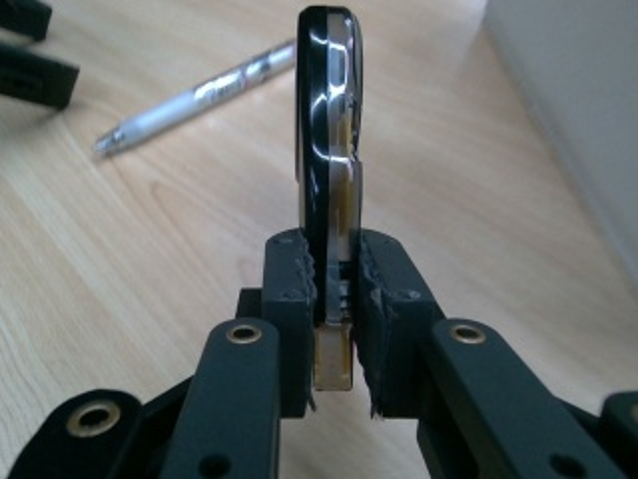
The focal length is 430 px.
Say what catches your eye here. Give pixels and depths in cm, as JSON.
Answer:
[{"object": "glossy black clip", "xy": [329, 128], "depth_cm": 9.0}]

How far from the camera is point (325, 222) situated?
0.093 metres

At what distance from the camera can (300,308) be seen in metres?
0.076

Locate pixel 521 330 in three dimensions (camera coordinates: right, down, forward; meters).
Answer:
(0.065, 0.029, 0.144)

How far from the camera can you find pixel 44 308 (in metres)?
0.155

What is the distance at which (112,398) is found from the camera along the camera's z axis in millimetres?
58

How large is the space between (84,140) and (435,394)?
20.5 cm

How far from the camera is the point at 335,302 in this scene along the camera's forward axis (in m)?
0.093

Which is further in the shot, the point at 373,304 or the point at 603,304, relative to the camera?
the point at 603,304

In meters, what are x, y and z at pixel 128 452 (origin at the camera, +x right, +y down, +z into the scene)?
(-0.023, 0.026, 0.052)

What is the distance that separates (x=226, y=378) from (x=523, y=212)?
0.479ft

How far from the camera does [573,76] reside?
0.569 ft

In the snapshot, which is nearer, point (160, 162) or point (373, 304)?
point (373, 304)

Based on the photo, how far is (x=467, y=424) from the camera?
2.29 inches

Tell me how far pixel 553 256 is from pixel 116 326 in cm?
15.7

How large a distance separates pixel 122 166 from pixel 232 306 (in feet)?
0.306

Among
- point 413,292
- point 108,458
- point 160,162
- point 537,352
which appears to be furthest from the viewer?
point 160,162

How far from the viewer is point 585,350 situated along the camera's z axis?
0.139m
